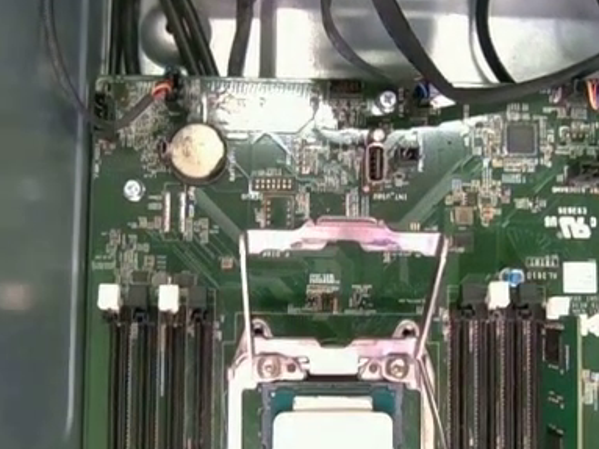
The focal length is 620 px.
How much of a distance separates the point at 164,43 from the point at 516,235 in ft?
0.523

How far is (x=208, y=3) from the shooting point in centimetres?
26.1

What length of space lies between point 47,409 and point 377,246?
12.7 cm

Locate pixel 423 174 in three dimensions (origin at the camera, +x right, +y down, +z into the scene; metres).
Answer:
(0.047, -0.019, 0.237)

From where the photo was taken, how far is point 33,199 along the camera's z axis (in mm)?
191

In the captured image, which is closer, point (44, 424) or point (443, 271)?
point (44, 424)

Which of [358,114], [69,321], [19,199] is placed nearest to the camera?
[19,199]

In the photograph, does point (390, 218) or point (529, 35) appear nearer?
point (390, 218)

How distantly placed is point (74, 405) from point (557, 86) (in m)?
0.217

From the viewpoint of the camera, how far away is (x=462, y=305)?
218 mm

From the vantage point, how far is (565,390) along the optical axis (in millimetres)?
202

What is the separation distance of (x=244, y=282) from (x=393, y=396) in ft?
0.223

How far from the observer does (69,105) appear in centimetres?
22.2

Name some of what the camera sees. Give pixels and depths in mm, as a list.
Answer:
- green motherboard [290, 183]: 236 mm

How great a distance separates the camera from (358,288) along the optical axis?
0.757 feet

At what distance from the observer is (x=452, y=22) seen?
0.259m

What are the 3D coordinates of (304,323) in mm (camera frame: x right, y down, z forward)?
(2, 37, 229)

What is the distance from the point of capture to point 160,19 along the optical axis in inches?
10.20
